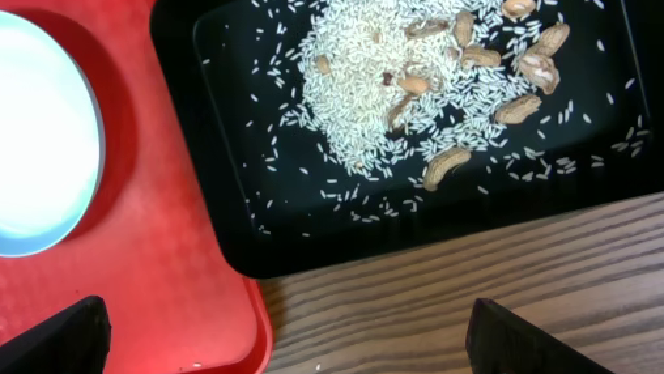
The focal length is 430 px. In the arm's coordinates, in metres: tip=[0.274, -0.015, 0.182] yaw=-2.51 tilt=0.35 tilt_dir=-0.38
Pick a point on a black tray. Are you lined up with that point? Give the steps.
Black tray: pixel (650, 25)
Spot straight below the gripper: (344, 178)
Error right in the picture: about 0.160 m
Error up in the picture: about 0.091 m
Picture right, in the arm's axes = (cos(yaw), sin(yaw)) = (cos(-2.51), sin(-2.51)) = (-0.807, -0.590)
Picture up, in the arm's axes = (-sin(yaw), cos(yaw)) = (0.590, -0.807)
Move = error right * picture right + error up * picture up = 0.160 * (-0.807, -0.590) + 0.091 * (0.590, -0.807) = (-0.075, -0.168) m
Goal = tip + move = (0.274, -0.015) + (-0.075, -0.168) = (0.199, -0.183) m
Length of the move = sqrt((-0.075)^2 + (-0.168)^2) = 0.184 m
Lined up (within 0.02 m)? 0.184 >= 0.02, so no
